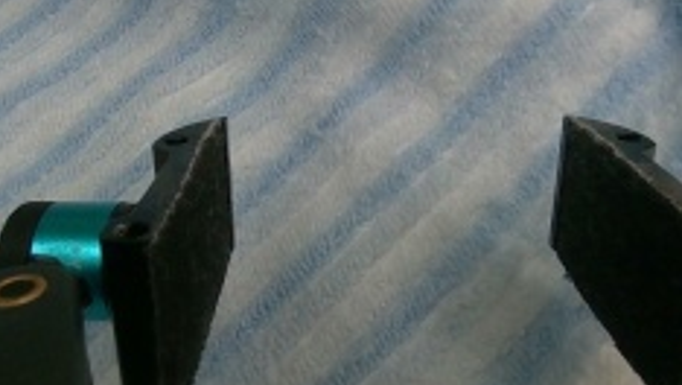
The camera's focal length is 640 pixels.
Q: Say whether the surface at (575, 331) is located less than 6 in from the camera that shot this.
1: No
2: Yes
A: 2
Q: Say whether the surface at (24, 179) is located less than 2 in from the camera that shot this.
1: No
2: Yes
A: 1
Q: Say whether the surface at (409, 228) is located less than 11 in from the camera that shot this.
1: No
2: Yes
A: 2
Q: Say whether the surface at (269, 196) is located less than 2 in from the camera that shot this.
1: Yes
2: No
A: 2
